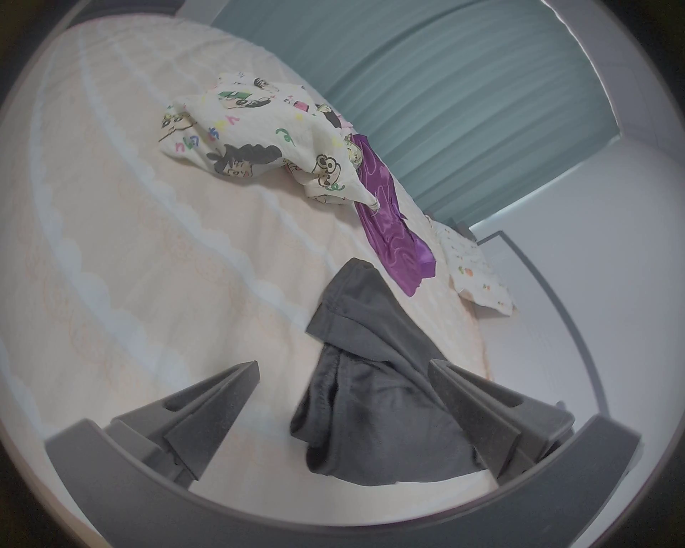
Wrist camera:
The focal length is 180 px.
Compared to the spot at pixel (211, 193), how much farther from the lens is the spot at pixel (480, 209)?
Options: 1.23 metres | 0.57 metres
1.23 metres

Could you estimate how far the spot at pixel (281, 151) is from the camera?
Options: 0.30 metres | 0.14 metres
0.14 metres

Find the depth of the spot at pixel (479, 249).
Options: 0.44 metres | 0.70 metres | 1.11 metres | 0.28 metres
1.11 metres

Could you estimate how far the spot at pixel (363, 213) is from the camera?
Options: 0.07 metres | 0.31 metres | 0.67 metres | 0.14 metres
0.31 metres

What's the depth to the spot at pixel (440, 217)?
Options: 5.14 metres | 9.42 metres | 2.81 metres | 1.53 metres
1.53 metres

How far away from the viewer does the spot at pixel (486, 196) sit?
Options: 1.26 metres | 2.36 metres | 4.42 metres | 0.67 metres
1.26 metres

